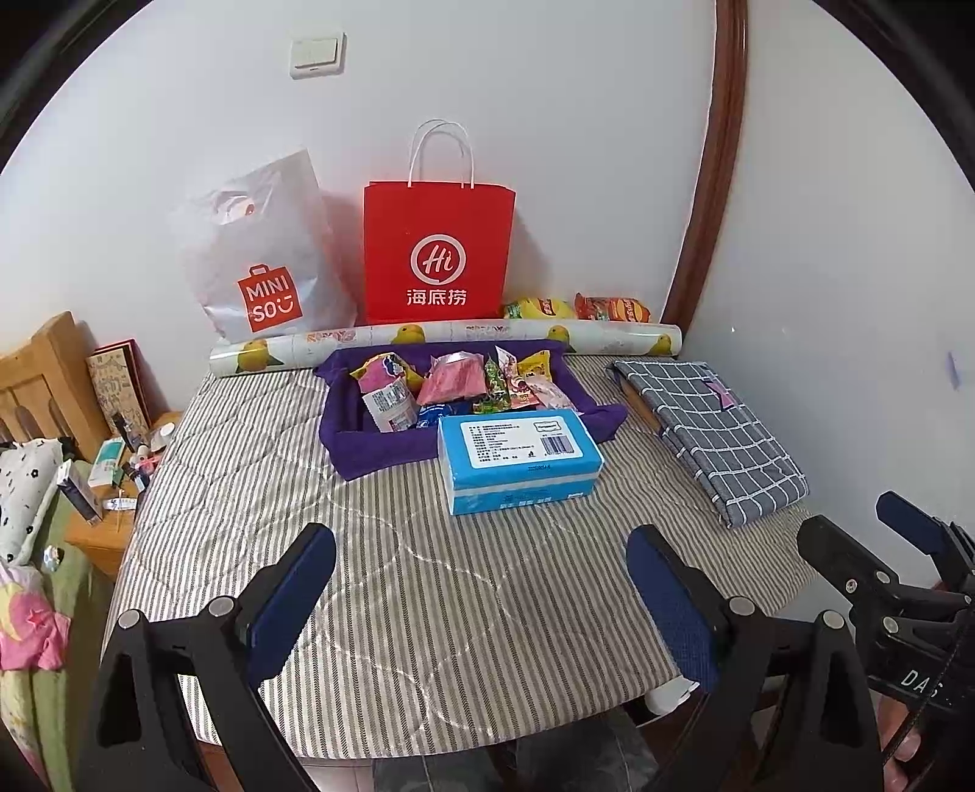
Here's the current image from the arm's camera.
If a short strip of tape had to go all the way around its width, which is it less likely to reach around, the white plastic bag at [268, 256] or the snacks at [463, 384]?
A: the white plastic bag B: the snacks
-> A
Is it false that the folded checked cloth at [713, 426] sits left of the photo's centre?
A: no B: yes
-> B
